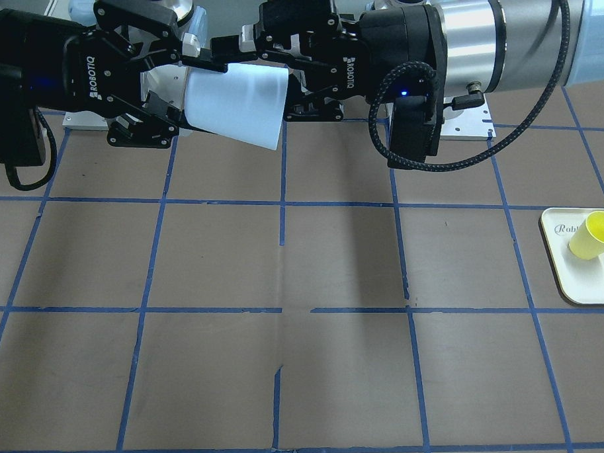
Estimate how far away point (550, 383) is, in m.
0.805
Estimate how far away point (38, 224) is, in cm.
91.3
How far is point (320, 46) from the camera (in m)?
0.366
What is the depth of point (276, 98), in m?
0.398
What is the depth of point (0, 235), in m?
0.902
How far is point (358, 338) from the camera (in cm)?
83.0
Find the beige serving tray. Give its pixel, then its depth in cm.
(598, 279), 90.9 cm
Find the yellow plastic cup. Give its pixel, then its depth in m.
(599, 231), 0.919 m
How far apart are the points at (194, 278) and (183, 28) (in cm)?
48.2
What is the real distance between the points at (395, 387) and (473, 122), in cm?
65.4
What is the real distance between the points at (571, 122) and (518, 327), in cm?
58.1
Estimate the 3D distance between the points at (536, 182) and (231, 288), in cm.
70.9
